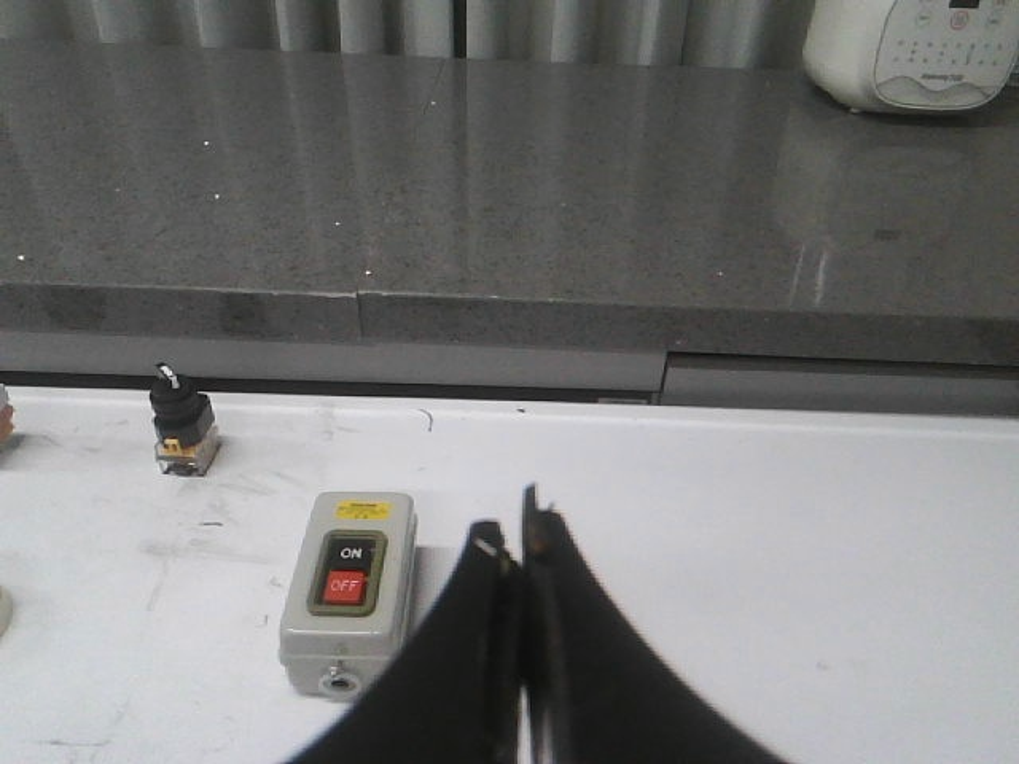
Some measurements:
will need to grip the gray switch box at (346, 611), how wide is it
Around 59 mm.
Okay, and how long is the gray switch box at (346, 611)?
Around 105 mm.
